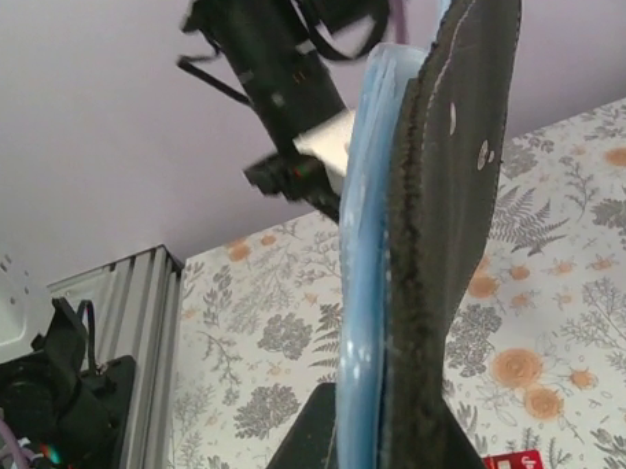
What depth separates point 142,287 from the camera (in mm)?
786

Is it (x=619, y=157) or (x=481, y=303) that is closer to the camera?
(x=481, y=303)

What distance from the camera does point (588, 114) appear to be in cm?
74.9

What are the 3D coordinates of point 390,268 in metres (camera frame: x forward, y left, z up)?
(0.072, -0.010, -0.004)

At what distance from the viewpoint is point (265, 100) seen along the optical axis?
0.385 metres

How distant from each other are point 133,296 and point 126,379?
153 millimetres

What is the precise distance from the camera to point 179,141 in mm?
766

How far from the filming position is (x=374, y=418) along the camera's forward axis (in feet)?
0.223

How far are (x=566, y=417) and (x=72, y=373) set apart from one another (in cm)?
40.4

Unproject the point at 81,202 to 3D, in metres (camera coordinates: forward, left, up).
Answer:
(0.799, 0.299, 0.043)

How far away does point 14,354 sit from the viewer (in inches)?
18.86

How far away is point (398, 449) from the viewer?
64 mm

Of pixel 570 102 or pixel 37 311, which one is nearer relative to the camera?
pixel 37 311

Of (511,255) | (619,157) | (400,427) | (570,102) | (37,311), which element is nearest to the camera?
(400,427)

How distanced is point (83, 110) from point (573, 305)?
0.594 meters

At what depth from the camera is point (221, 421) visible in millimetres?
565

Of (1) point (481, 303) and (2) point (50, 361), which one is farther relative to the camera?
(1) point (481, 303)

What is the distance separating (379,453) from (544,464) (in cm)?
41.4

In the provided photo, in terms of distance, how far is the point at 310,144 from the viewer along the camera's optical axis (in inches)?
15.15

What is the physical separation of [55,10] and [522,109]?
59.2 cm

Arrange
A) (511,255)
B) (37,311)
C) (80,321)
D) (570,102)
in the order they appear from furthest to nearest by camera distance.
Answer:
(570,102)
(511,255)
(80,321)
(37,311)

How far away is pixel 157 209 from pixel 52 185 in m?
0.129

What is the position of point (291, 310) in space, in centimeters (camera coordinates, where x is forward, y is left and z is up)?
(65.2, 2.1, -8.2)
